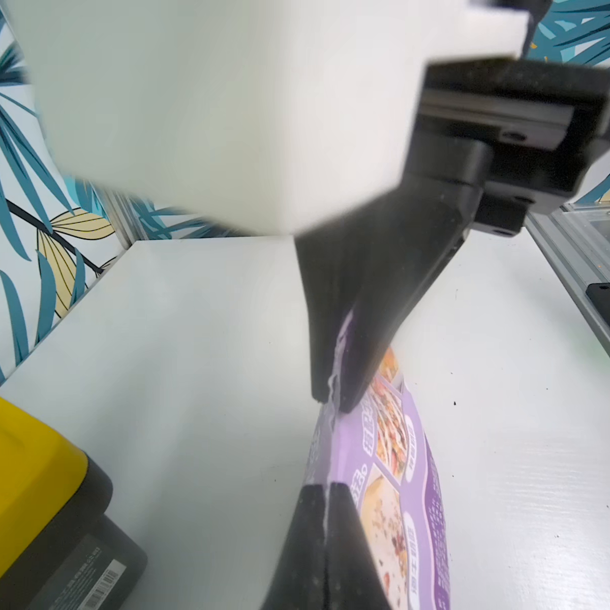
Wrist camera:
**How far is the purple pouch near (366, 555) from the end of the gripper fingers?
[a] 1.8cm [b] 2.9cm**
[b] 2.9cm

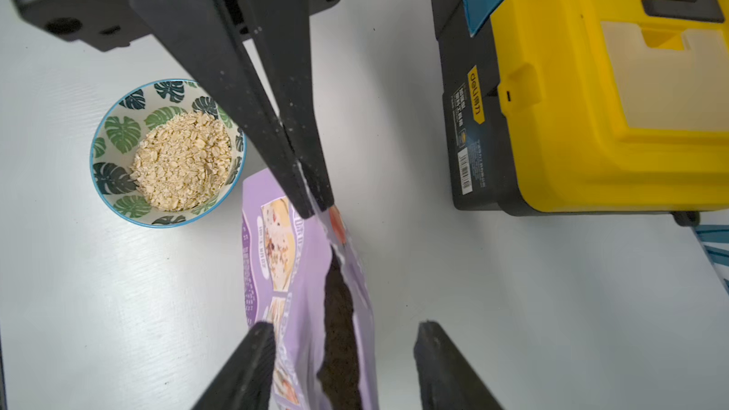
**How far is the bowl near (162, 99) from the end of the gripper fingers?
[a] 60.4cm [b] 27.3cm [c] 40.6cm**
[b] 27.3cm

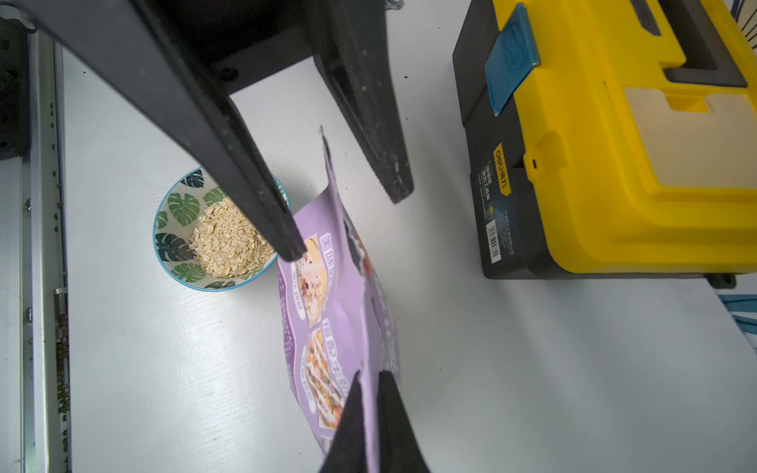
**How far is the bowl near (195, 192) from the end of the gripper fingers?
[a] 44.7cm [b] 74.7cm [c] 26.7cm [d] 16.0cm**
[c] 26.7cm

